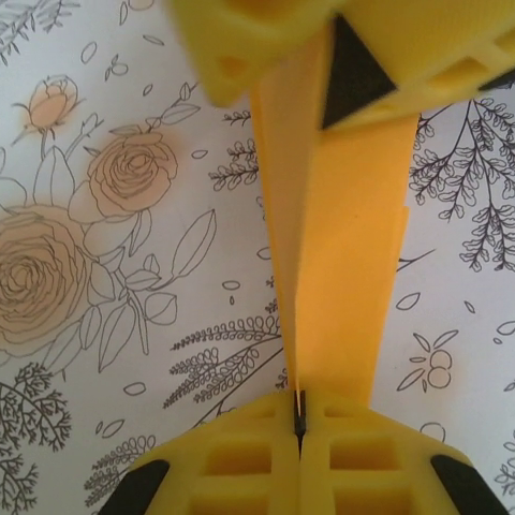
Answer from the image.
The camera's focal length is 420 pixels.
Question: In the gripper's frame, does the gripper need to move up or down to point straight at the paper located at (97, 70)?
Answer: up

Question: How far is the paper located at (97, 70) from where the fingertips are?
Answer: 12.2cm

